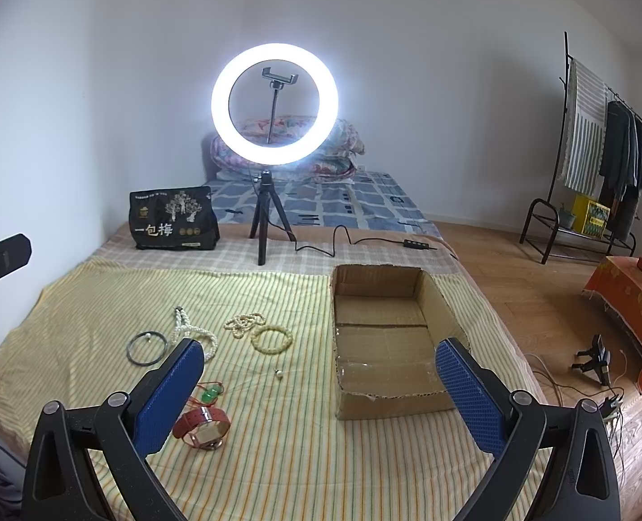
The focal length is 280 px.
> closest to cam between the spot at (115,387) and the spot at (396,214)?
The spot at (115,387).
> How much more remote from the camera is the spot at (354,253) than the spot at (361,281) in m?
0.170m.
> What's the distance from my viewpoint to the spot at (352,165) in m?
1.277m.
